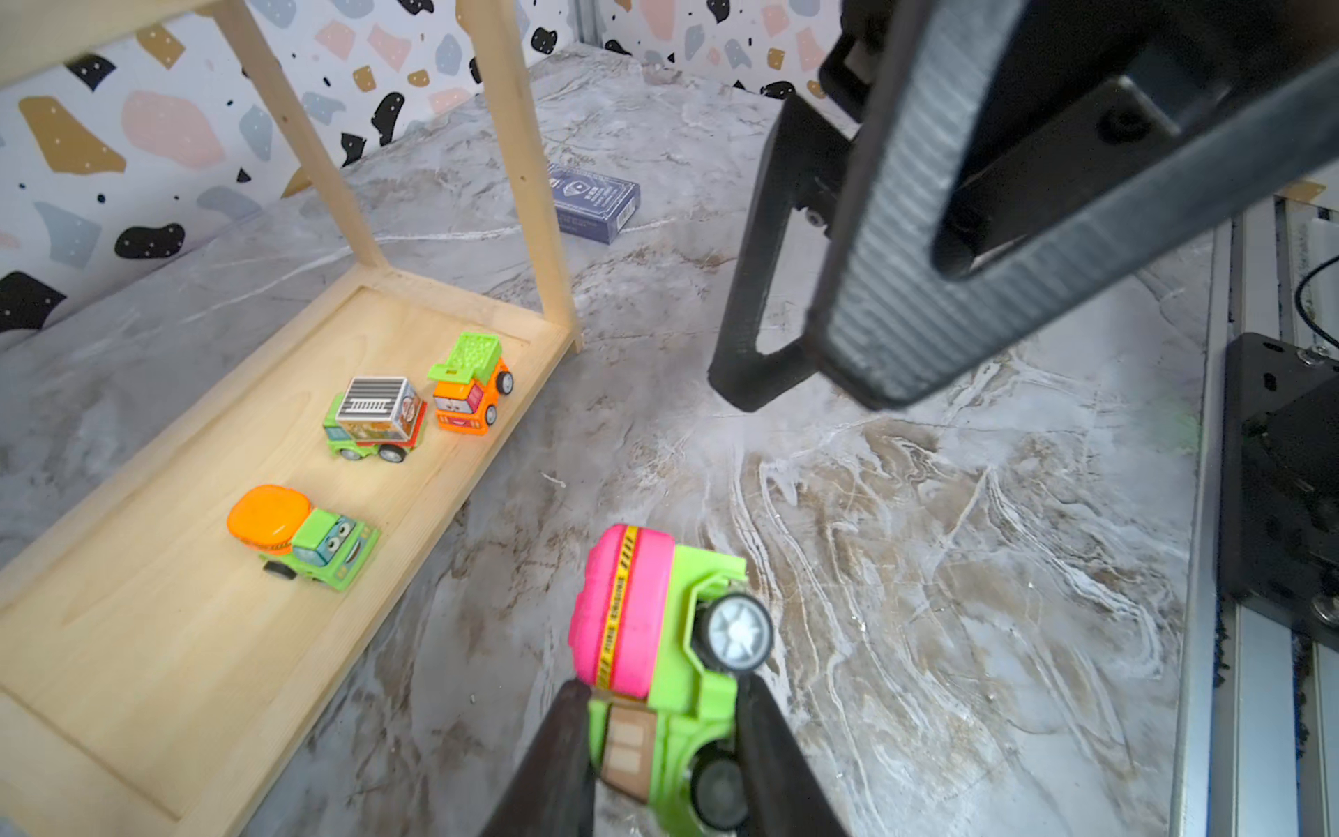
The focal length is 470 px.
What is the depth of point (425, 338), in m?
0.309
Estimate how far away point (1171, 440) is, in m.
0.286
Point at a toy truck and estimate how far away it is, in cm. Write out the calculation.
Pixel: (309, 542)
Endpoints: (280, 576), (313, 505)
Apparent size = √((313 - 280)² + (576 - 505)²) = 78 px
Real size ≈ 3.7 cm
Depth = focal length · real size / apparent size = 470 · 3.7 / 78 = 22.3 cm
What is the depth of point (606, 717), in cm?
8.3
